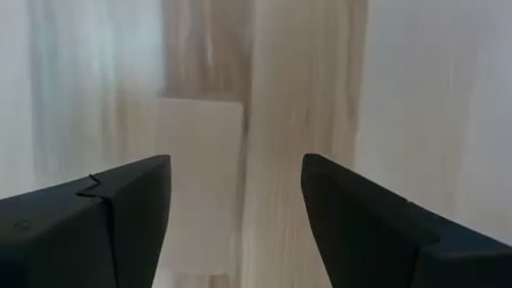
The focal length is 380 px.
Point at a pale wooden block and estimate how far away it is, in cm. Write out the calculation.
Pixel: (200, 124)
Edges: (193, 272), (200, 101)
Span in the image = √((200 − 193)² + (272 − 101)²) = 171 px
True span ≈ 7.2 cm
Distance from the camera = focal length × true span ÷ span in the image = 380 × 7.2 ÷ 171 = 16.0 cm
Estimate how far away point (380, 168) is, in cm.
15.2
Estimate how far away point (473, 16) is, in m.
0.14
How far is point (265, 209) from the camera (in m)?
0.15
